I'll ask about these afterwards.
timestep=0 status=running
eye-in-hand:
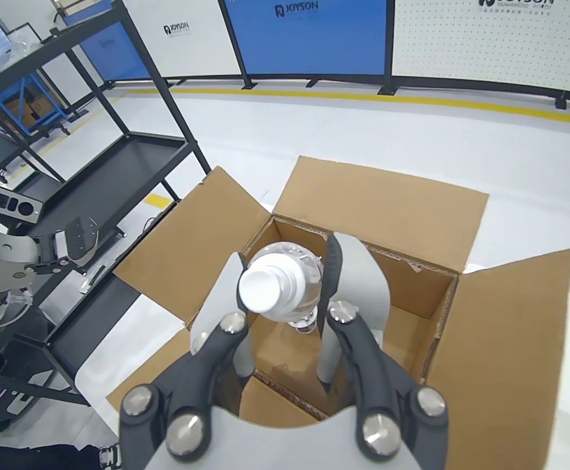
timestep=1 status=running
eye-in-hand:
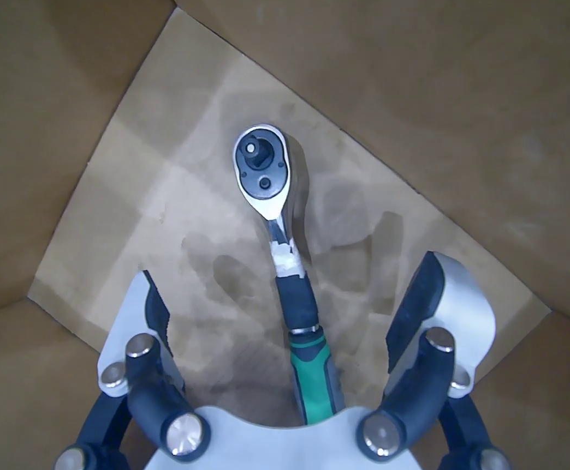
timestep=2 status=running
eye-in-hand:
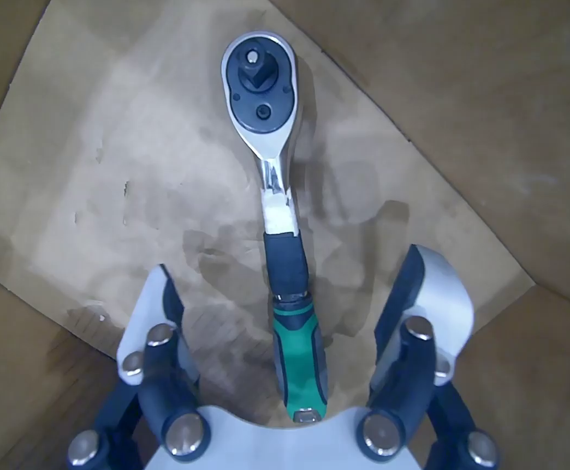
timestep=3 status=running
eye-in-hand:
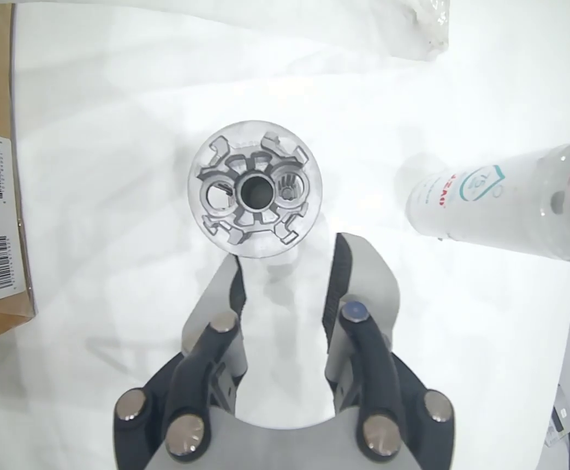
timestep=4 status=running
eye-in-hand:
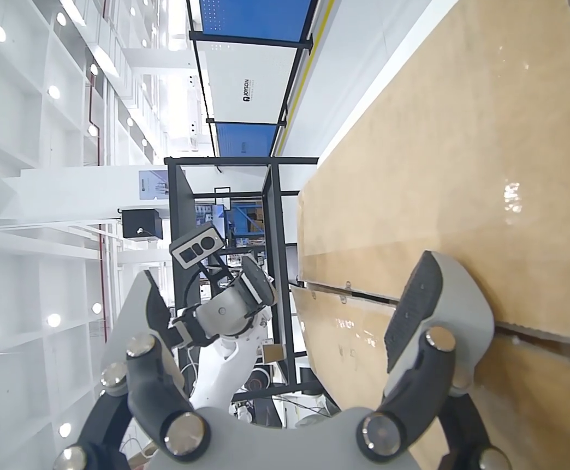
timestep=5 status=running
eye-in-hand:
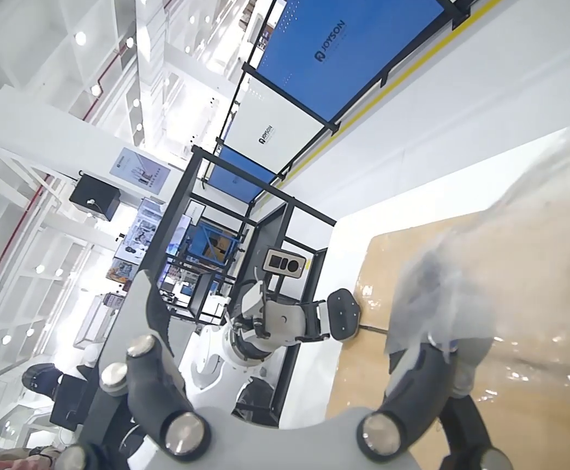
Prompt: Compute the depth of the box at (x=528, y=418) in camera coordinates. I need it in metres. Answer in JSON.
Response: {"estimate_m": 0.13}

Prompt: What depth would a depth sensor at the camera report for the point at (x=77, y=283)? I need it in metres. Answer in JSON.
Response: {"estimate_m": 4.49}

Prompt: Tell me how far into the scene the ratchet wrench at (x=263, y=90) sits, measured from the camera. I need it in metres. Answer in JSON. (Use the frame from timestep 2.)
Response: {"estimate_m": 0.10}

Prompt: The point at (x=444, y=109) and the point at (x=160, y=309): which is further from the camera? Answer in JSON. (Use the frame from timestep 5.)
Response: {"estimate": "point at (x=444, y=109)"}

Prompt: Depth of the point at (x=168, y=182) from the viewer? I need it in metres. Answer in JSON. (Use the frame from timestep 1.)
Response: {"estimate_m": 0.17}

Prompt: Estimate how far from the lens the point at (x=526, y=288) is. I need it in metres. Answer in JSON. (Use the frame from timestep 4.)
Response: {"estimate_m": 0.07}

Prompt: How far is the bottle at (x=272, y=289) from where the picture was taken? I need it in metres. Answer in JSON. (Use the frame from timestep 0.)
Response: {"estimate_m": 0.09}

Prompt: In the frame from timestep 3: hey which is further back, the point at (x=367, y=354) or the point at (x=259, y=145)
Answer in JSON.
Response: {"estimate": "point at (x=259, y=145)"}

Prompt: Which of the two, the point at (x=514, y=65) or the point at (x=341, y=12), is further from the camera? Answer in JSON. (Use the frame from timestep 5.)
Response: {"estimate": "point at (x=341, y=12)"}

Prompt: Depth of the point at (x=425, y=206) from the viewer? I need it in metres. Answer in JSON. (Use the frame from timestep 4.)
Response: {"estimate_m": 0.11}

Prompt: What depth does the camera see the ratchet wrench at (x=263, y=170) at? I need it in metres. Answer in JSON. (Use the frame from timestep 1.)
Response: {"estimate_m": 0.13}

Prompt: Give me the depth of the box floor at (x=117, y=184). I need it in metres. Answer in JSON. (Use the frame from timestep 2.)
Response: {"estimate_m": 0.15}

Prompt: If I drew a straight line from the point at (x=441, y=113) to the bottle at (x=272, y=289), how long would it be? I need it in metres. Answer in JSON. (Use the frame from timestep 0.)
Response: {"estimate_m": 2.17}

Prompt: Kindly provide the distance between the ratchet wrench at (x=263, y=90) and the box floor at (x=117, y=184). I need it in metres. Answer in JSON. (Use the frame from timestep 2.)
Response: {"estimate_m": 0.10}

